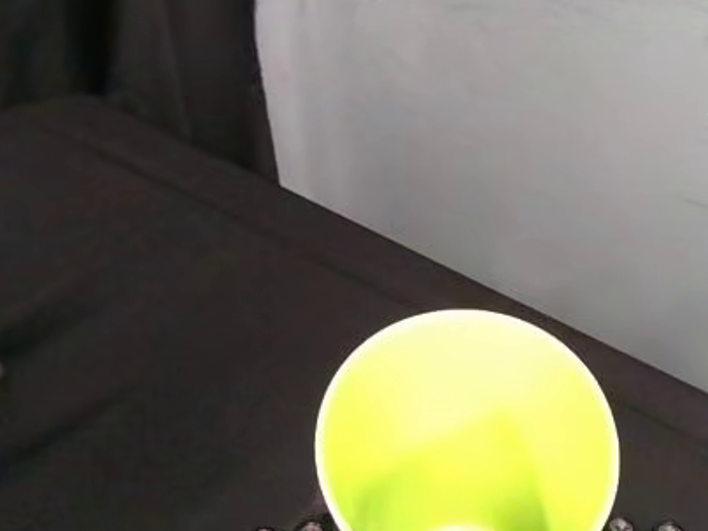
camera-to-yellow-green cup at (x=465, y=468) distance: 0.182 m.
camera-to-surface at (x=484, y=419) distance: 0.174 m.
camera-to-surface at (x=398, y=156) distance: 0.899 m.
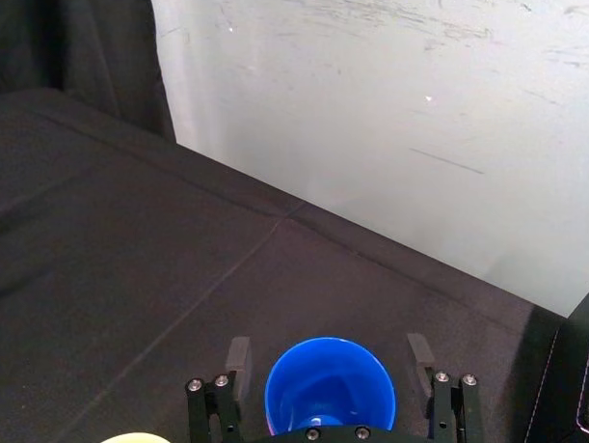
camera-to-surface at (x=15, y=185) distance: 0.472 m.
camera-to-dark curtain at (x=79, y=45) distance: 0.713 m.
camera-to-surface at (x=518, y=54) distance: 0.456 m.
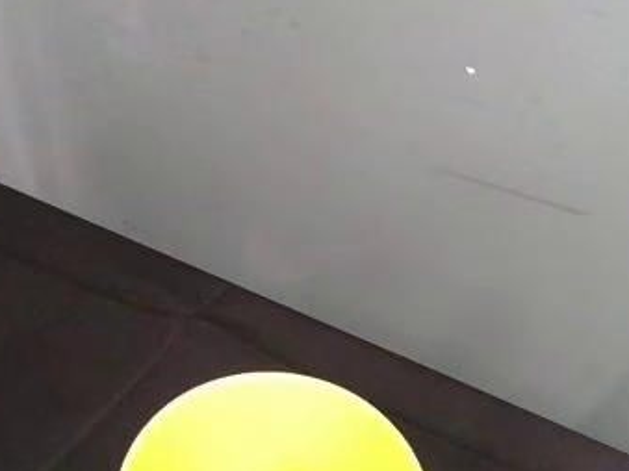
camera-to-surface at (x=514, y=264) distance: 0.644 m.
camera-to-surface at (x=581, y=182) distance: 0.580 m.
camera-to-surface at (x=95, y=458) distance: 0.330 m.
